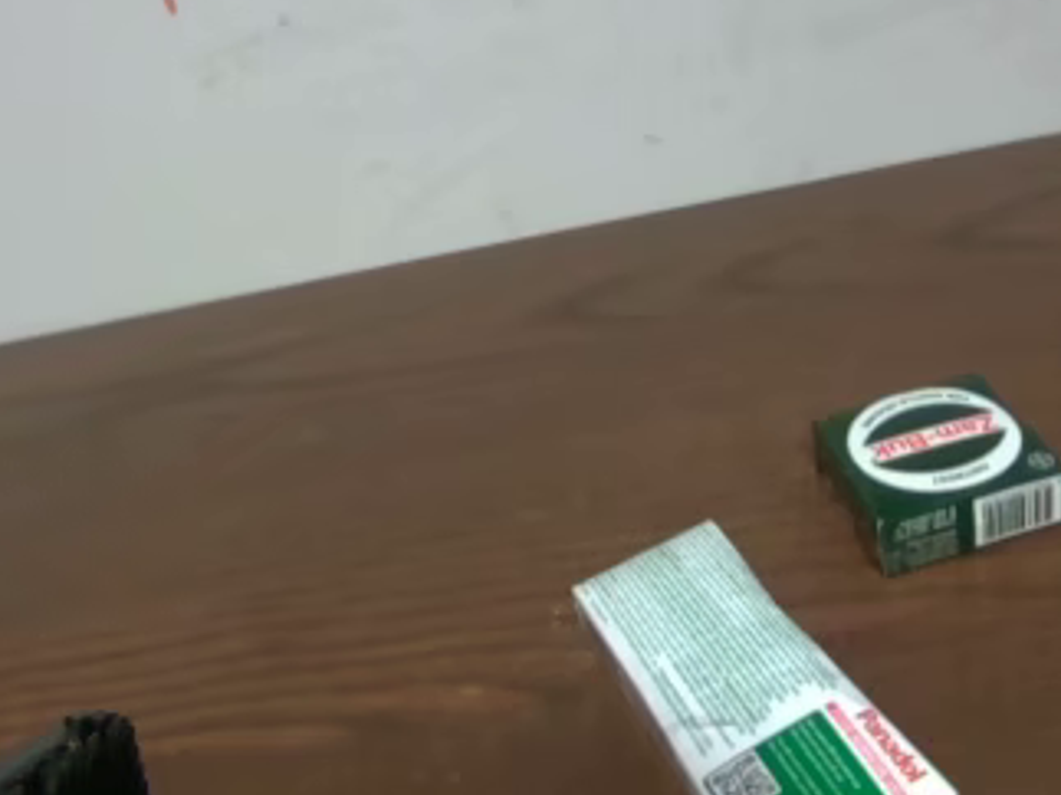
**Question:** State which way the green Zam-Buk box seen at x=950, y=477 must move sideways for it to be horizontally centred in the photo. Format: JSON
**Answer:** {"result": "left"}

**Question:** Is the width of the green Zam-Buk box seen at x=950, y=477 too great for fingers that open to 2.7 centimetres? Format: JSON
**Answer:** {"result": true}

